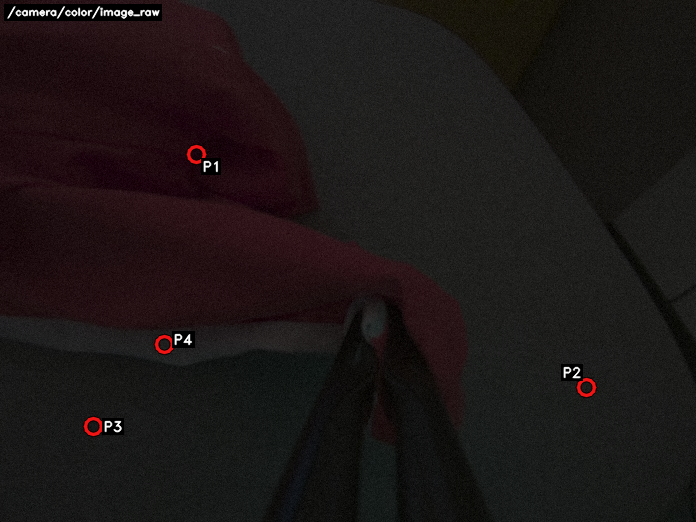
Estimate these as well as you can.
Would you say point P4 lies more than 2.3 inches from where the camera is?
yes

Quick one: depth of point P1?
5.9 inches

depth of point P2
6.6 inches

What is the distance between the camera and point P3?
4.8 inches

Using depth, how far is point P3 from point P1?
4.2 inches

